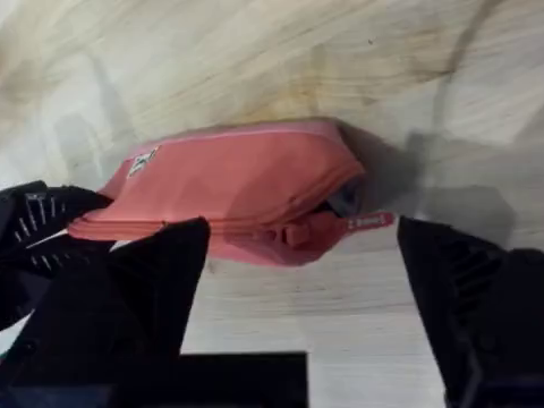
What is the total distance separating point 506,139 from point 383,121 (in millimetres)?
68

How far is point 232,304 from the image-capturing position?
37.7 centimetres

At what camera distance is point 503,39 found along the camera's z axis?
7.61 inches

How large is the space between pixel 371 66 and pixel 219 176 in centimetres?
11.0

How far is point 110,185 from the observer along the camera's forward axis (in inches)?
13.32

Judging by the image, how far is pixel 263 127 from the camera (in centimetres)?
27.3

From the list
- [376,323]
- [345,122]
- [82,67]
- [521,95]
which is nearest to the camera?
[521,95]

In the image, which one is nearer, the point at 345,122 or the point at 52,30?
the point at 345,122

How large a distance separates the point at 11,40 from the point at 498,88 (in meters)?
0.502

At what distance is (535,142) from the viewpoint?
19.7cm

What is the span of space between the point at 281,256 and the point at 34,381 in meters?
0.126

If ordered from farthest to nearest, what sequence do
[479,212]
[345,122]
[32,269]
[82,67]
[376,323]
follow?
[82,67] → [32,269] → [376,323] → [345,122] → [479,212]

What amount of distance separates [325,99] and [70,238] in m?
0.213

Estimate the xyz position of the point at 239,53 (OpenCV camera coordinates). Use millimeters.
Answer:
(-22, -106, 292)

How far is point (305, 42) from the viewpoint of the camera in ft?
0.849

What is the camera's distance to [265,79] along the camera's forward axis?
0.285 m

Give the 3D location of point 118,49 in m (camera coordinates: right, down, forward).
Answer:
(-0.134, -0.136, 0.372)

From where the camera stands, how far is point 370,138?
25.1cm

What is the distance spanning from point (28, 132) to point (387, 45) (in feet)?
1.495

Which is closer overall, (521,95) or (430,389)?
(521,95)

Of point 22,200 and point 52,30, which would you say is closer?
point 22,200

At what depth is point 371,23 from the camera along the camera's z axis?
0.230 meters

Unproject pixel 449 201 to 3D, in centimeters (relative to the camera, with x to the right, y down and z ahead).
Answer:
(10.2, -0.2, 23.2)
